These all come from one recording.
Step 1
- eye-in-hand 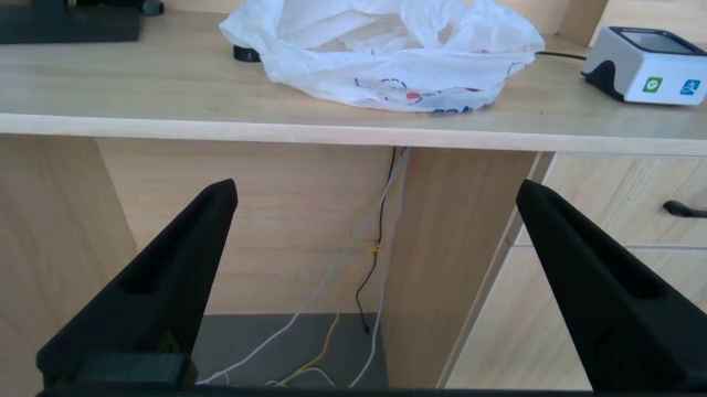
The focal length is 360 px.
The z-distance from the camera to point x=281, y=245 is 106 cm.
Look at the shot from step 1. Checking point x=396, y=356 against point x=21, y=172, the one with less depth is point x=21, y=172.
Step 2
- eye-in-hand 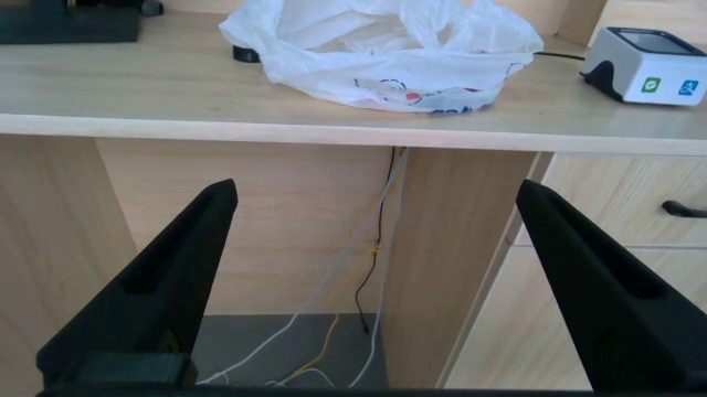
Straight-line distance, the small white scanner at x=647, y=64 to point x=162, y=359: 55 cm.
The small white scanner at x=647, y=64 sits 41 cm from the camera.
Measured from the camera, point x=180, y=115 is 34 cm away.
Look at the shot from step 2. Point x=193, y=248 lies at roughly 9 cm from the camera.
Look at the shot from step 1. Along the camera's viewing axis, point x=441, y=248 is 66 cm out.
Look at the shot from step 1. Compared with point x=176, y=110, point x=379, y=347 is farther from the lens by 81 cm.
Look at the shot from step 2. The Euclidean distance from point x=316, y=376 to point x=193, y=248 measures 114 cm.
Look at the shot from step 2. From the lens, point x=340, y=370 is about 112 cm away.
